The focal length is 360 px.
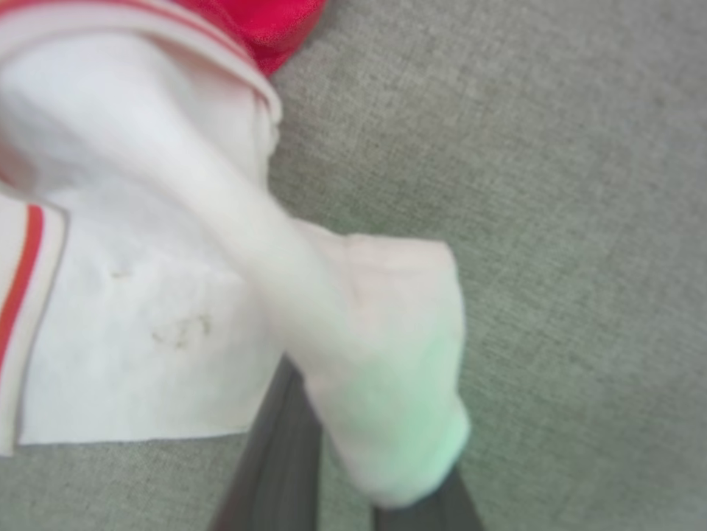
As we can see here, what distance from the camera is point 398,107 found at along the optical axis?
8.6cm

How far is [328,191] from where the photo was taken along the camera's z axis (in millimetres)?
88

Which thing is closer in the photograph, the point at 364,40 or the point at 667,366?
the point at 364,40

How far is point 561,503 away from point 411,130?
0.126 meters

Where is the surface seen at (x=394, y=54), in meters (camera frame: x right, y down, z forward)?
(0.010, -0.049, 0.084)

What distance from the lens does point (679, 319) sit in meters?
0.109

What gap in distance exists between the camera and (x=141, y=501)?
3.97 inches

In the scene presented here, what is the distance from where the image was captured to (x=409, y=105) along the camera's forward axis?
86 mm

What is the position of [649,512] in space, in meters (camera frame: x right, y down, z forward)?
(0.103, 0.086, 0.123)

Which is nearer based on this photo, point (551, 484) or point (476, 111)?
point (476, 111)

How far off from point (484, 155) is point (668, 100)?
55 mm

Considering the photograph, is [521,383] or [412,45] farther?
[521,383]

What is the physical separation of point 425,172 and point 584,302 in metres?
0.060

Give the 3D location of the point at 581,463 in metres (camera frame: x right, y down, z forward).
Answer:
(0.073, 0.063, 0.115)

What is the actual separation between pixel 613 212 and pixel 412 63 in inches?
2.67

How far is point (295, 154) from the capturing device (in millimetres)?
85

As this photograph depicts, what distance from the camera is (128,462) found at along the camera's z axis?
9.8cm

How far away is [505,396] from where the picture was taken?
106 mm

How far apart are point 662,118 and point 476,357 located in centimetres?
8.2

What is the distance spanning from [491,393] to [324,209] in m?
0.071

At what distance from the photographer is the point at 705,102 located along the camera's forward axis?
9.8 cm
